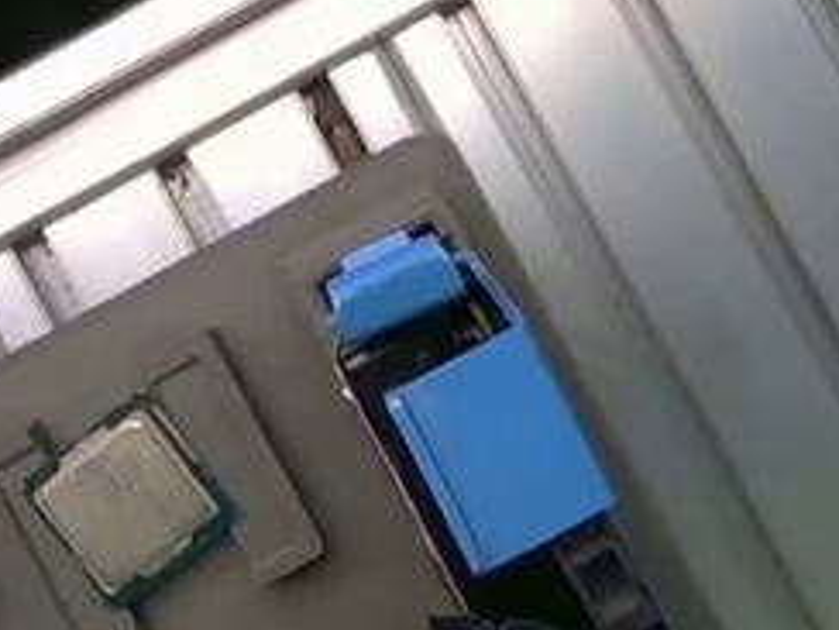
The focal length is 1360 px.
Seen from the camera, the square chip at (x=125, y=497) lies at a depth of 310mm.
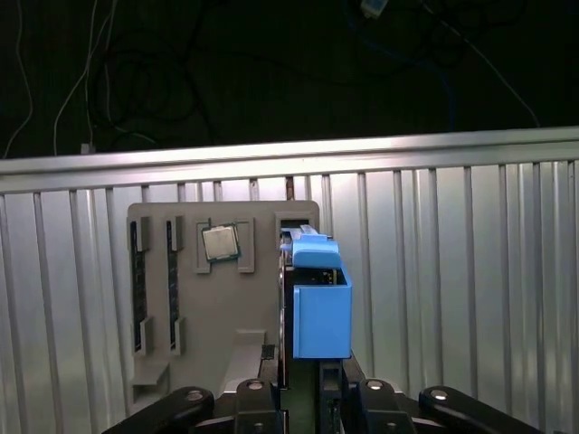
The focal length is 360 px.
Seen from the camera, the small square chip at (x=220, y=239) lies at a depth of 376mm.
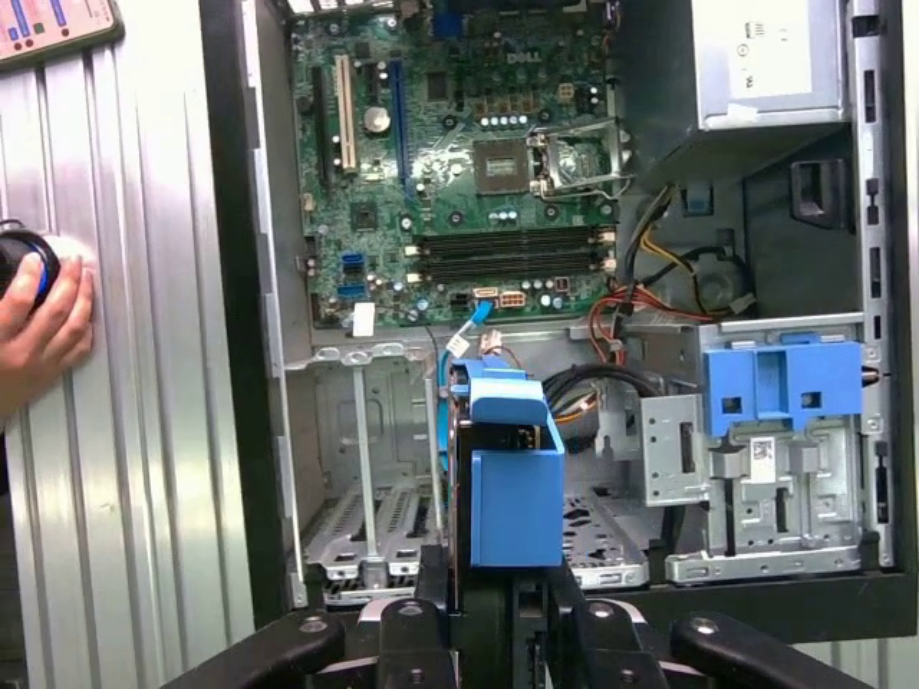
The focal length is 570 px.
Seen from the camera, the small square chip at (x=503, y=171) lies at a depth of 440mm.
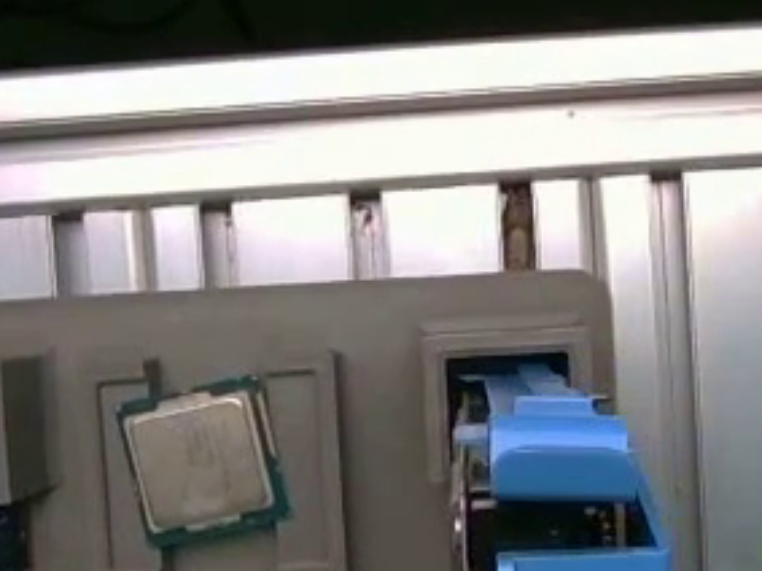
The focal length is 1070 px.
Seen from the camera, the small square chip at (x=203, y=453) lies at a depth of 264mm.
